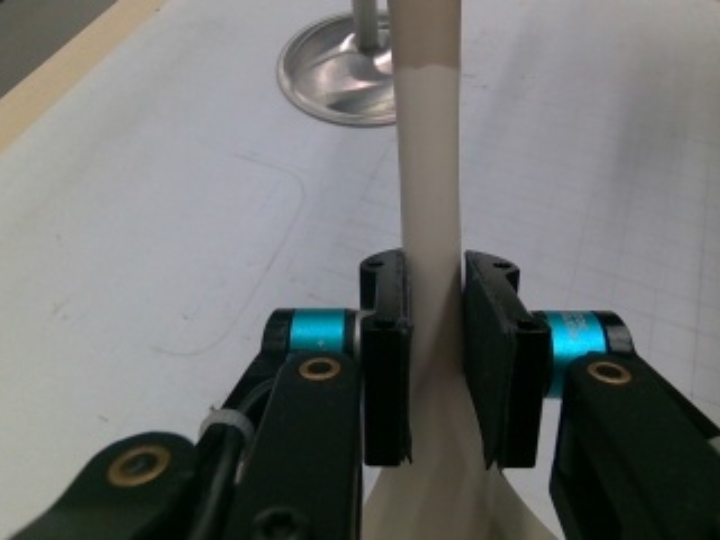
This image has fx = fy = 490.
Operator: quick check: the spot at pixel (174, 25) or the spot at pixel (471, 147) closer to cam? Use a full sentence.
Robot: Of the spot at pixel (174, 25) and the spot at pixel (471, 147), the camera is closer to the spot at pixel (471, 147).
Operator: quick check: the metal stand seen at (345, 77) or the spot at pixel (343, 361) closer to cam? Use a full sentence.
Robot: Of the metal stand seen at (345, 77) and the spot at pixel (343, 361), the camera is closer to the spot at pixel (343, 361).
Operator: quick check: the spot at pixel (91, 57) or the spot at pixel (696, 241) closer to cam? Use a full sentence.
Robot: Of the spot at pixel (91, 57) and the spot at pixel (696, 241), the camera is closer to the spot at pixel (696, 241).
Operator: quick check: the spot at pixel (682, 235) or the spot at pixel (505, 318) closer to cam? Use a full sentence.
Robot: Of the spot at pixel (682, 235) and the spot at pixel (505, 318), the camera is closer to the spot at pixel (505, 318).
